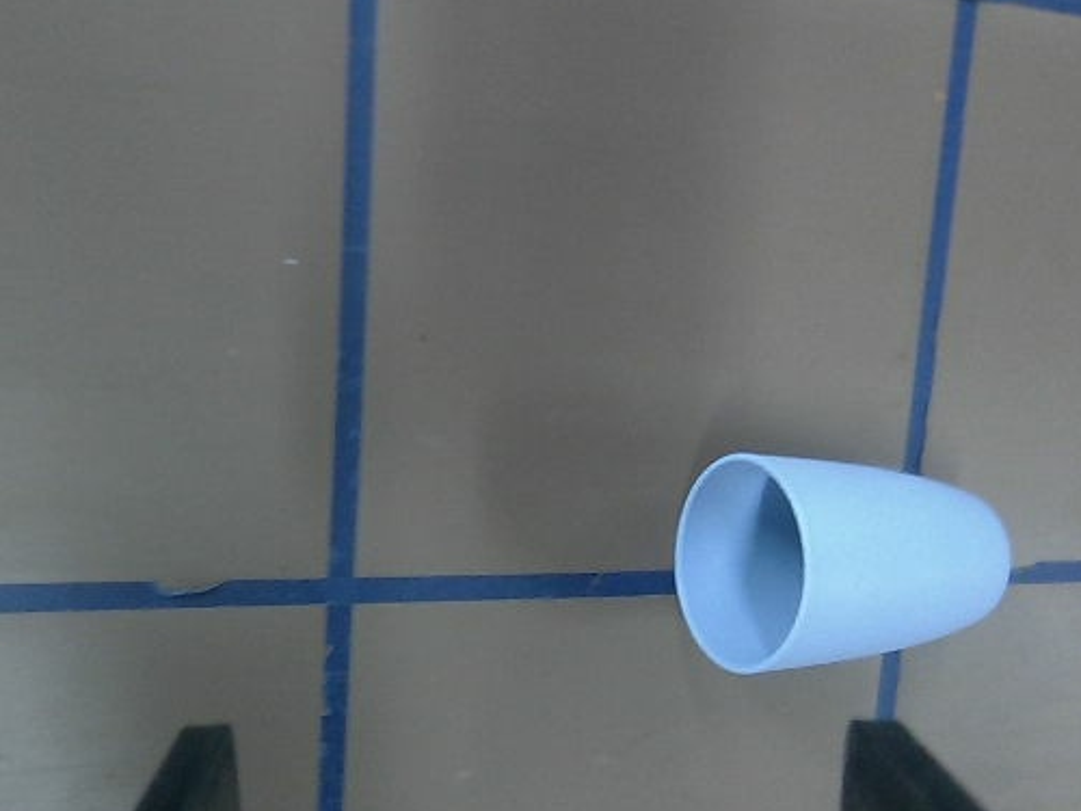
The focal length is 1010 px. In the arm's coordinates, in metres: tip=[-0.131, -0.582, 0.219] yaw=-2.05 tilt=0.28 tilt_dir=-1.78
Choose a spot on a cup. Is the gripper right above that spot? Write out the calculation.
Cup: at (809, 561)
Spot straight below the gripper: (350, 537)
Error right in the image ≈ 0.139 m
Error up in the image ≈ -0.003 m
Image right, in the arm's axes = (cos(yaw), sin(yaw)) = (cos(-2.05), sin(-2.05)) = (-0.461, -0.887)
Image up, in the arm's axes = (-sin(yaw), cos(yaw)) = (0.887, -0.461)
Move = error right * image right + error up * image up = 0.139 * (-0.461, -0.887) + (-0.003) * (0.887, -0.461) = (-0.067, -0.122) m
Target = tip + move = (-0.131, -0.582) + (-0.067, -0.122) = (-0.198, -0.704) m
Length of the move = sqrt((-0.067)^2 + (-0.122)^2) = 0.139 m
Lined up (within 0.02 m)? 0.139 >= 0.02, so no
